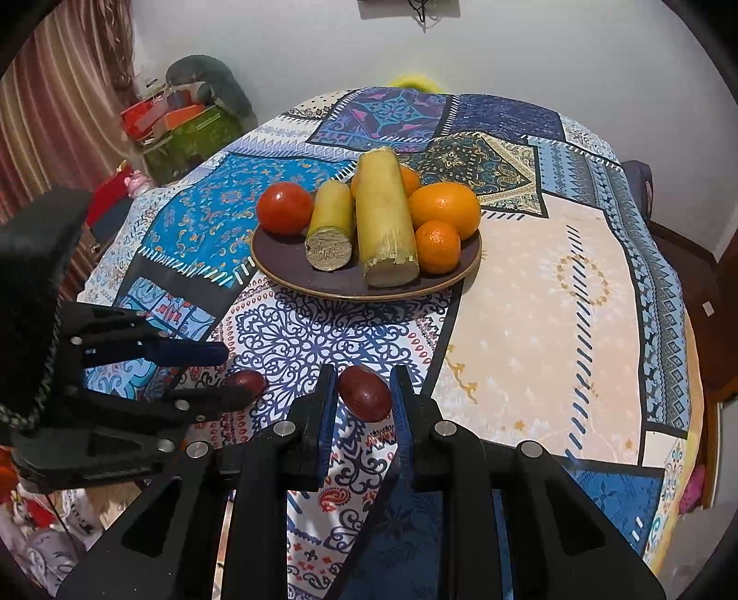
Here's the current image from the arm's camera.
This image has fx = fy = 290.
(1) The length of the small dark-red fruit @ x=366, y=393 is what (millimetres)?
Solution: 28 millimeters
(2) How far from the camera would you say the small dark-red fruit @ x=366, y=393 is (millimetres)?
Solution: 111 millimeters
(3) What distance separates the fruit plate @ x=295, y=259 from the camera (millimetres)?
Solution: 226 millimeters
